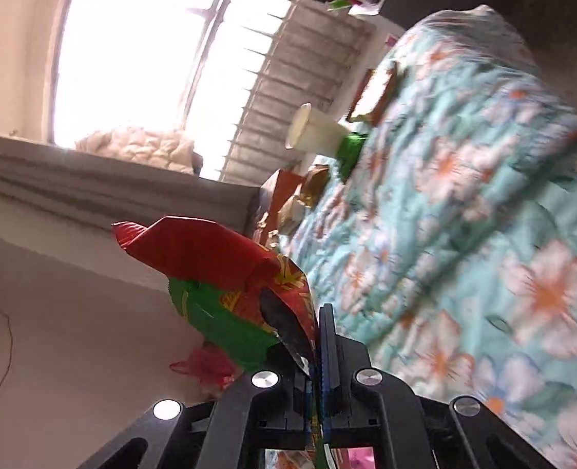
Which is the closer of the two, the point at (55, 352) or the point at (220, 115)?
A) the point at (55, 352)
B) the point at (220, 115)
A) the point at (55, 352)
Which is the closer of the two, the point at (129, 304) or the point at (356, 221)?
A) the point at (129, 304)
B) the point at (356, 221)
B) the point at (356, 221)
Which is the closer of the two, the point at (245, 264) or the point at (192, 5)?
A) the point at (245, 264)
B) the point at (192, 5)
A) the point at (245, 264)
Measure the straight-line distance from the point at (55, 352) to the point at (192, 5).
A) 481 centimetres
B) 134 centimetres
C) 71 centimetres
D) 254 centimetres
D) 254 centimetres
